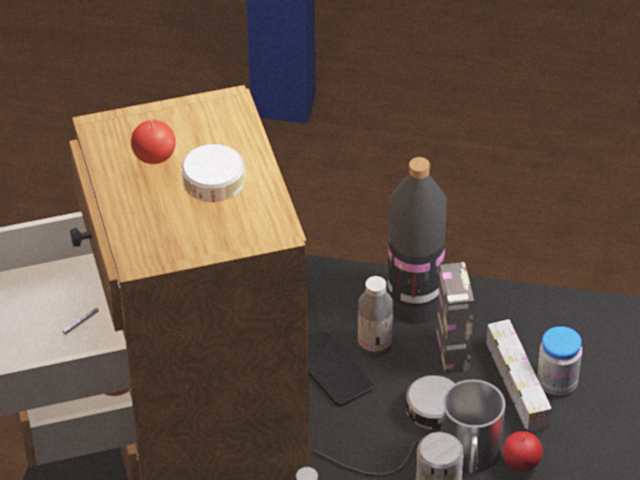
1. Find the depth of the box located at 518,376. (in feet)
10.9 feet
2. At what distance from the camera does pixel 556,331 appear? (in feet)
10.9 feet
3. Please report the distance between the lens and the jar located at 559,361. (in feet)
10.8 feet
4. Please report the distance between the lens and pixel 229,251. (in feet)
9.4 feet
5. Estimate the camera's range to the bottle located at 416,244. (in feet)
10.9 feet
